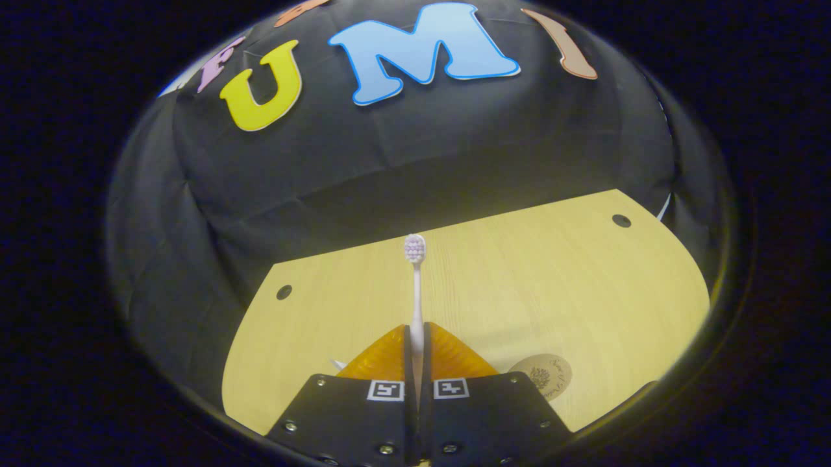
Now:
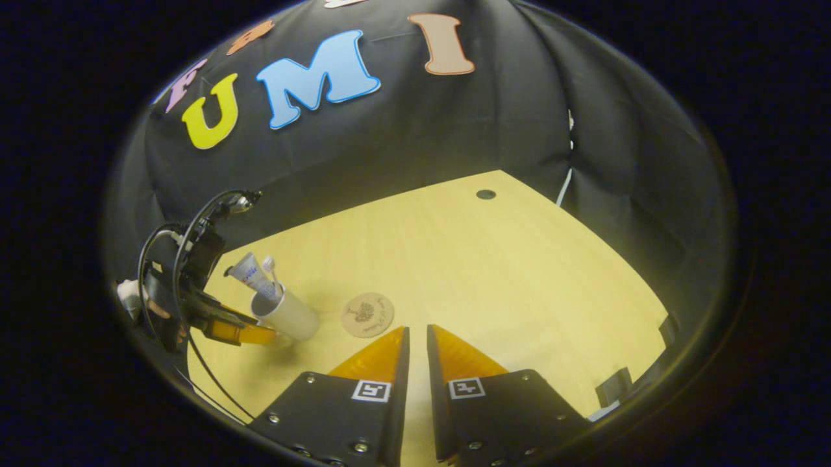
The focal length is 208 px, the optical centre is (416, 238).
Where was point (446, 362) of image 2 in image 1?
on the gripper
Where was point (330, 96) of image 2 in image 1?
[450, 69]
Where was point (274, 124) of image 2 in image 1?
[360, 99]
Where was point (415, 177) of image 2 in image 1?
[544, 189]
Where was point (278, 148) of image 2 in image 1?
[366, 131]
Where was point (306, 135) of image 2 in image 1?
[411, 117]
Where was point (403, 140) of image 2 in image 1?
[540, 142]
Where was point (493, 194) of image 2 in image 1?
[628, 221]
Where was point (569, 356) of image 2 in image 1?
out of view
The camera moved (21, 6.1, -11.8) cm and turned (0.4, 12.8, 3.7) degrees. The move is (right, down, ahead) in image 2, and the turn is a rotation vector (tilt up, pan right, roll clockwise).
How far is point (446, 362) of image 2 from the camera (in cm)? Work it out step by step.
Same point in image 1: it moves with the camera, so can't triangulate
Depth ~ 9.2 cm
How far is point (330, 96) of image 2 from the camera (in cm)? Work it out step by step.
Same point in image 1: (450, 69)
Lens distortion: too large to triangulate
Depth ~ 39.4 cm
